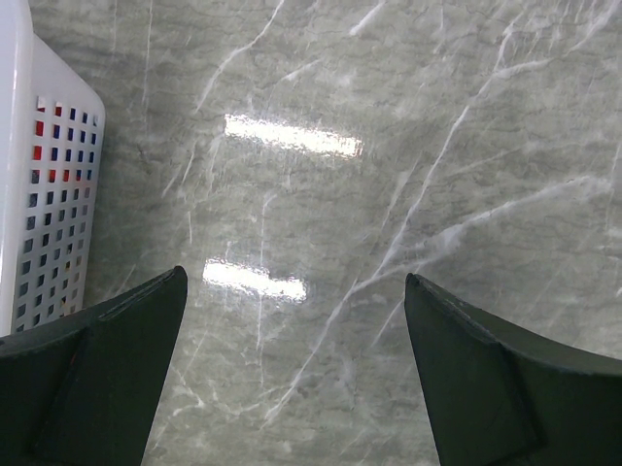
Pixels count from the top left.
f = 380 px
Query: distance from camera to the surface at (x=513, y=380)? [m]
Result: 0.07 metres
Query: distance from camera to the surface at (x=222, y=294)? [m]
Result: 0.24 metres
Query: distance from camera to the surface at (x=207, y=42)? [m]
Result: 0.23 metres
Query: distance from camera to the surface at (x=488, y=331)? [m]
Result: 0.09 metres
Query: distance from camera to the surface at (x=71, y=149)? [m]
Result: 0.19 metres
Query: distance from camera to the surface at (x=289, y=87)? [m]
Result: 0.22 metres
